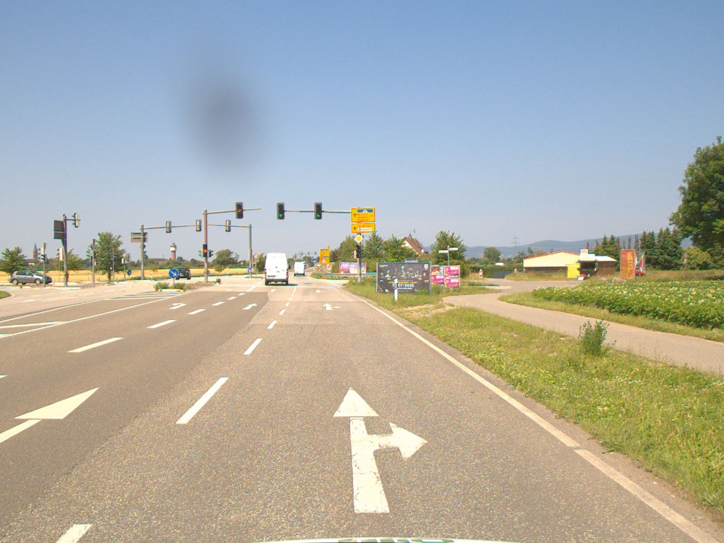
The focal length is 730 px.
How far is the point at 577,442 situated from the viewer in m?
6.52

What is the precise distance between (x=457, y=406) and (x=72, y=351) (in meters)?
8.26

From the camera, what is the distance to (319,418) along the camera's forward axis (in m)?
7.52

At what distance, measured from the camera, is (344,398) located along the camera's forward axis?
8666mm

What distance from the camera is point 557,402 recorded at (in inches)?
317

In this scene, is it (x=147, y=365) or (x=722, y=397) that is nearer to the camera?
(x=722, y=397)

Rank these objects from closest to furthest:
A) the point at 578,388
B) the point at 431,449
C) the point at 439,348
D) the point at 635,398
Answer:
the point at 431,449 < the point at 635,398 < the point at 578,388 < the point at 439,348

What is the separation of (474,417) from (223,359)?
20.0 ft

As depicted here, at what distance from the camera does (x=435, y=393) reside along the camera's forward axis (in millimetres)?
9051

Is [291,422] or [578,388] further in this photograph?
[578,388]

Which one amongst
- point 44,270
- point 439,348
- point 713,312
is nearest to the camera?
point 439,348

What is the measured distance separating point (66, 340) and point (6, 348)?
1716 mm

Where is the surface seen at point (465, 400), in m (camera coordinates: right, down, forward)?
(1.22, 1.44, 8.62)

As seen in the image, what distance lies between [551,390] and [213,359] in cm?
616

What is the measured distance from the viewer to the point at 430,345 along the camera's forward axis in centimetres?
1495

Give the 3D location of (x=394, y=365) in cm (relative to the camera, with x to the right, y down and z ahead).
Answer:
(52, 144, 1172)

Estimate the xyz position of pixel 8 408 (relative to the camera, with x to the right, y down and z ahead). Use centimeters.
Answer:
(-394, 145, 813)

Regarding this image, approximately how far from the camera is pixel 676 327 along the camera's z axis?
19.1 meters

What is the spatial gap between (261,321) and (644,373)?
13575mm

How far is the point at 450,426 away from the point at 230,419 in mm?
2267

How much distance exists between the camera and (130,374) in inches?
417

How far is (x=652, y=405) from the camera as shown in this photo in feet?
24.0

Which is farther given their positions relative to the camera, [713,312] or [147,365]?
[713,312]
